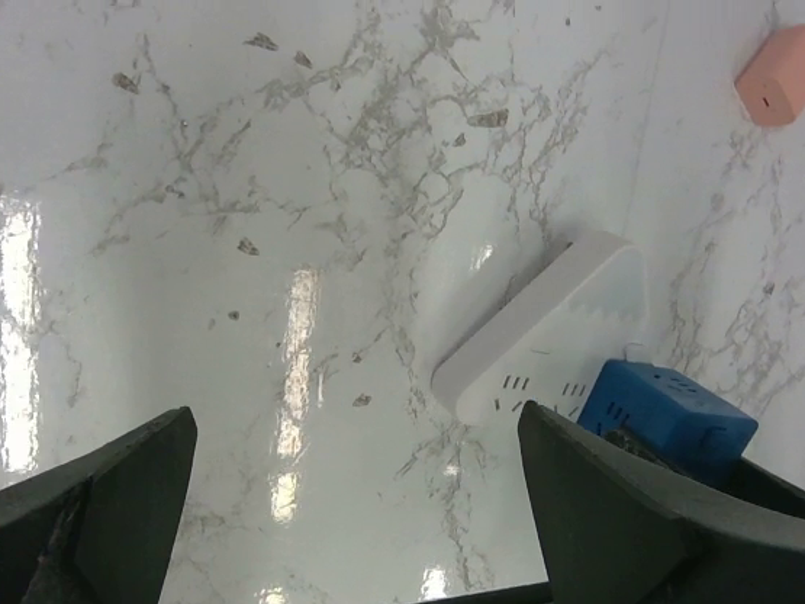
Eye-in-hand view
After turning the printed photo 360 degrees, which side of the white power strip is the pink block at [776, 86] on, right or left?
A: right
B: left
A
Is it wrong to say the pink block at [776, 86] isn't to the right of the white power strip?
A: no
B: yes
B
